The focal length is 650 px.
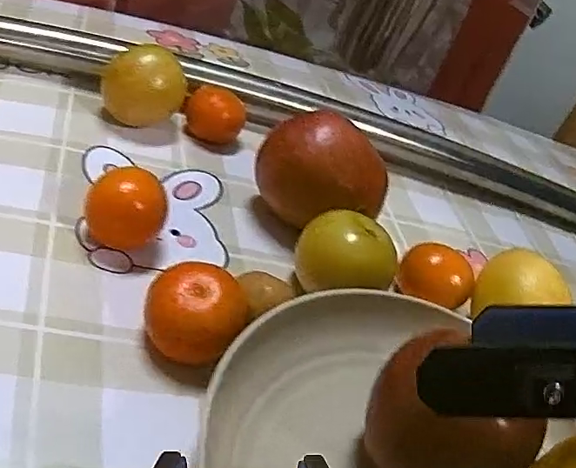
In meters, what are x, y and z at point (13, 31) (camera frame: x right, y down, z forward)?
(-0.160, -0.125, 0.354)

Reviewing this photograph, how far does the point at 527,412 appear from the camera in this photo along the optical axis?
0.143 m

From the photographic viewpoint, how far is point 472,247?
0.414 metres

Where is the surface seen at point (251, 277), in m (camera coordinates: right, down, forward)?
(-0.015, 0.018, 0.266)

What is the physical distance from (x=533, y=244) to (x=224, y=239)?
255mm

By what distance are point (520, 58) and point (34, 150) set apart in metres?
1.037

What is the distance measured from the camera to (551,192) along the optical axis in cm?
49.2

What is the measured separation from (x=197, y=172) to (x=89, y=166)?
0.060 m

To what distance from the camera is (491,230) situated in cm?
44.2

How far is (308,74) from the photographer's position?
1.774ft

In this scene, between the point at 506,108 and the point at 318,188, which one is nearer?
the point at 318,188

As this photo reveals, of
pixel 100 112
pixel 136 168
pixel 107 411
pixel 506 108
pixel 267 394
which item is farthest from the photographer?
pixel 506 108

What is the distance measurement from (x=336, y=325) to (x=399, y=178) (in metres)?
0.201

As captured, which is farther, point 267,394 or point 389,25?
point 389,25

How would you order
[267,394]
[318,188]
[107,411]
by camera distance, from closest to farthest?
[107,411] < [267,394] < [318,188]

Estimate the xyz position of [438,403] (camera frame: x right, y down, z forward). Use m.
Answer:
(0.039, 0.042, 0.158)

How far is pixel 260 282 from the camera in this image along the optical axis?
0.263 m

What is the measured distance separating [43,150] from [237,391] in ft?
0.565

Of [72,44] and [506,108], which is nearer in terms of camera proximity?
[72,44]

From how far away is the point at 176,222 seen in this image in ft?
1.019

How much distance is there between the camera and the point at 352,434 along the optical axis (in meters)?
0.244

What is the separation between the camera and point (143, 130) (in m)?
0.363

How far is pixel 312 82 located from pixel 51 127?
0.251 meters
